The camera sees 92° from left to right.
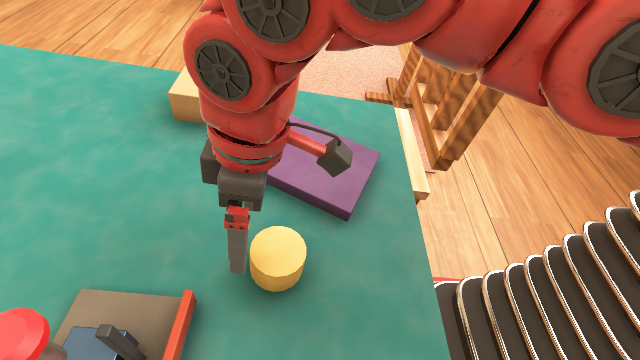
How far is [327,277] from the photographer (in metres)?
0.42

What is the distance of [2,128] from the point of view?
0.50 m

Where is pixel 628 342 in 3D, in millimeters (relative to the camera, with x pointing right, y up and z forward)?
(599, -315, 603)

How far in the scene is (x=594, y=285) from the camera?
67.8 centimetres

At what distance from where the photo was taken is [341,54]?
2.53 m

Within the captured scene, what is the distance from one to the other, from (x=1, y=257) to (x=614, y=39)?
577 millimetres

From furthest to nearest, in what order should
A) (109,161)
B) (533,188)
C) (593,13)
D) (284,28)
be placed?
1. (533,188)
2. (109,161)
3. (284,28)
4. (593,13)

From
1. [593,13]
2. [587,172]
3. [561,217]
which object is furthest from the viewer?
[587,172]

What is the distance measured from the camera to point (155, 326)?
343 millimetres

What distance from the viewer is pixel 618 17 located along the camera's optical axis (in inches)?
4.51

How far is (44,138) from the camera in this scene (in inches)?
19.83

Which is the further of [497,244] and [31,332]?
[497,244]

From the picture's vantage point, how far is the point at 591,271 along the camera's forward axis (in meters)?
0.69

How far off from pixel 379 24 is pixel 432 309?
0.39m

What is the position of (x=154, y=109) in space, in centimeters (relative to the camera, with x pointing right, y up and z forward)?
(-31.5, 13.4, 59.1)

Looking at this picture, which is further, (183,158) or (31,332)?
(183,158)

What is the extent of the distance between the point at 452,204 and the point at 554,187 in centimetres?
75.4

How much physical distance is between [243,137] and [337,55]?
248.3cm

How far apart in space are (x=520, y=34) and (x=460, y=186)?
5.797 feet

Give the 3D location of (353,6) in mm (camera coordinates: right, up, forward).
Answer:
(15, 79, 142)

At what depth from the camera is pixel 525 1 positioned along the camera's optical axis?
122 mm

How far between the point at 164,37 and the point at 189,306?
8.214 feet

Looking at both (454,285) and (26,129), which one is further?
(454,285)
